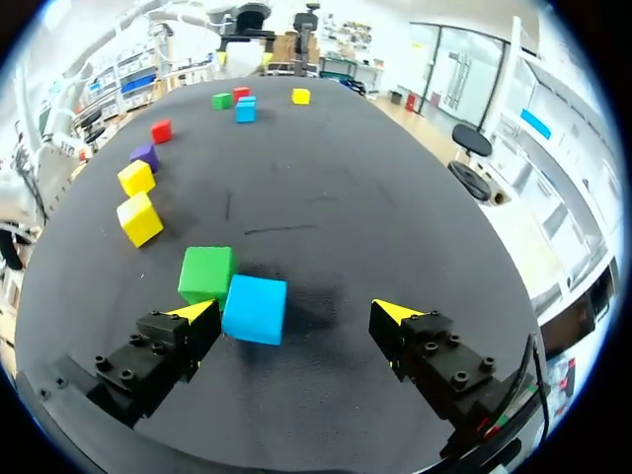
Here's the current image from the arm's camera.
Input: What distance separates the spot at (469,139) from the camera?
Output: Estimated at 84.4 centimeters.
Input: In terms of distance from the camera, does the spot at (357,170) exceed the spot at (402,253)? (Y/N)
Output: Y
Input: Which of the spot at (218,172) and the spot at (264,112) is at the front, depth-wise?
Output: The spot at (218,172), it seems.
Input: From the camera's point of view, is the spot at (357,252) more than 33 centimeters away? (Y/N)
Output: N
Input: Along the viewing direction, how far away is the spot at (356,298)?
Output: 13.8 centimeters or so.
Input: What distance separates the spot at (357,252) from the spot at (218,172)?
Output: Approximately 17.0 centimeters.
Input: The spot at (357,170) and the spot at (402,253): distance?
Output: Roughly 12.1 centimeters in a straight line.
